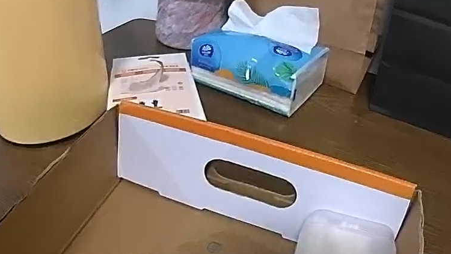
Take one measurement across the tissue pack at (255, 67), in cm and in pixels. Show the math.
Real size: about 7.5 cm
Edge pixels: (250, 101), (261, 35)
Apparent size = sqrt((261 - 250)^2 + (101 - 35)^2) = 67 px
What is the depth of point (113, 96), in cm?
36.4
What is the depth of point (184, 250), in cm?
25.2
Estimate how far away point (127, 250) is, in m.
0.25
